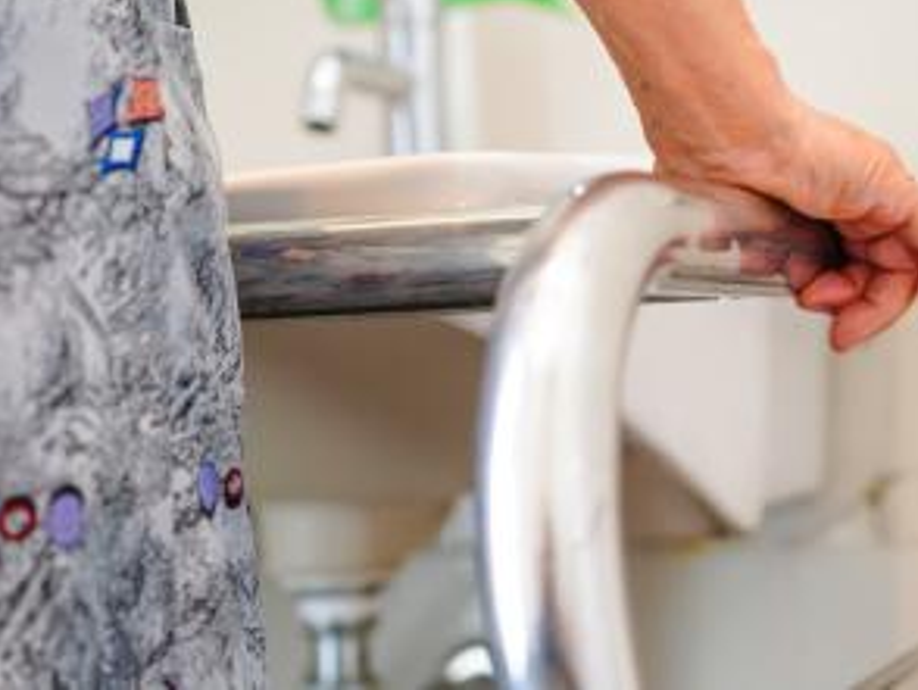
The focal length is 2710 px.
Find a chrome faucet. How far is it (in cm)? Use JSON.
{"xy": [388, 70], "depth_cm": 199.4}
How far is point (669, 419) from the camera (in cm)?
170.5
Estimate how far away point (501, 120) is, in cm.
214.4
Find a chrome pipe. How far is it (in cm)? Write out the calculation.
Position in the image: (485, 257)
Edges: (235, 270), (829, 245)
Span in pixels = √((829 - 235)² + (270 - 245)²) = 595 px
Actual span ≈ 24.6 cm
Depth = focal length · actual span / span in pixels = 2710 · 24.6 / 595 = 112.0 cm
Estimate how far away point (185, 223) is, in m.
1.046
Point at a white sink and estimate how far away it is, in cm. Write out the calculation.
Position in the image: (679, 354)
Edges: (229, 179), (816, 448)
Span in pixels = √((816 - 229)² + (448 - 179)²) = 646 px
Actual span ≈ 41.7 cm
Depth = focal length · actual span / span in pixels = 2710 · 41.7 / 646 = 174.9 cm
